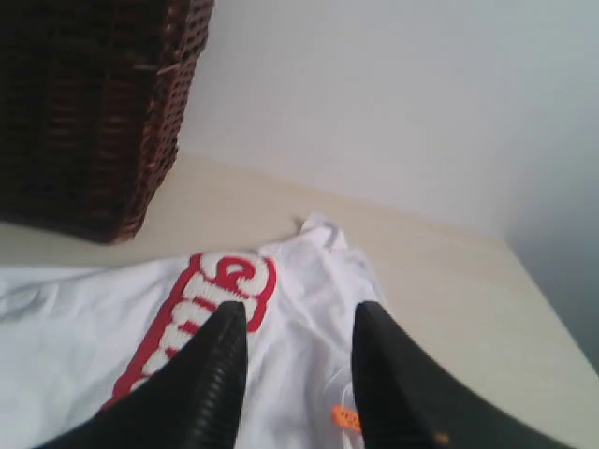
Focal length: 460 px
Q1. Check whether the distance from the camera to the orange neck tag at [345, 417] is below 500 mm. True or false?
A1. True.

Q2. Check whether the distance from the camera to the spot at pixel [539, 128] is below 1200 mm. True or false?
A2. True.

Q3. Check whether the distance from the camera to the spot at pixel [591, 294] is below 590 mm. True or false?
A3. False.

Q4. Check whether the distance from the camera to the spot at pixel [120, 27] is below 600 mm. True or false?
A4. True.

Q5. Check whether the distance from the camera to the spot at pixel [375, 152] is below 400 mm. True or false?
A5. False.

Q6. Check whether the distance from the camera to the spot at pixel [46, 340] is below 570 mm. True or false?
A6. True.

